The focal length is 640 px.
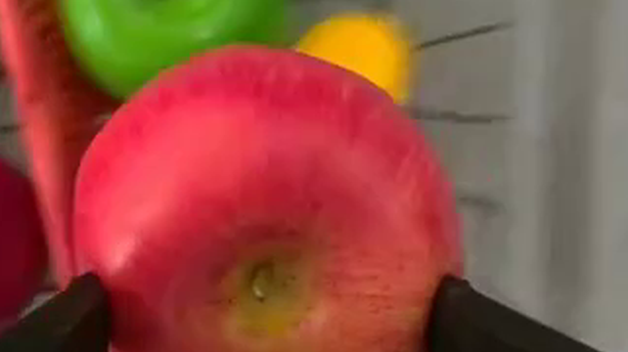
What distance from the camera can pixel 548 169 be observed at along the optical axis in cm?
27.7

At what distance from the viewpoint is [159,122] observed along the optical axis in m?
0.098

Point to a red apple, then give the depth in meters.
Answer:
[265, 241], 0.096 meters

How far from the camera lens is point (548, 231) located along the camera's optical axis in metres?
0.279

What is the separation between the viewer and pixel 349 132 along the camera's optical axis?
0.099 meters

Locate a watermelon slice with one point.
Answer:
[26,73]

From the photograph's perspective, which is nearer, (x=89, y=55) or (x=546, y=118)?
(x=89, y=55)

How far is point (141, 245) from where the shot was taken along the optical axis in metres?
0.093

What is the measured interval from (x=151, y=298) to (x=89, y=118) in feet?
0.430

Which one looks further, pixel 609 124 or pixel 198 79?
pixel 609 124

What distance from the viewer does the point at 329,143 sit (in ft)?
0.319

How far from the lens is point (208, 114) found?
3.81 inches

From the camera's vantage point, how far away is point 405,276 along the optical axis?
10.0 centimetres

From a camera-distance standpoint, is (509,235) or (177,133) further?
(509,235)

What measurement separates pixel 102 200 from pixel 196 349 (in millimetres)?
28

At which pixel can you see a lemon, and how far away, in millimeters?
[360, 49], 221 millimeters

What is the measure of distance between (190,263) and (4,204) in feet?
0.486

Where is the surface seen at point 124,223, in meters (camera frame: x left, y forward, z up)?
(0.029, 0.094, -0.007)

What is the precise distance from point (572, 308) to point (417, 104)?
10.8cm

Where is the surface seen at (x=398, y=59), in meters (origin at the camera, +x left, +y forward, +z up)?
(-0.028, 0.229, 0.040)
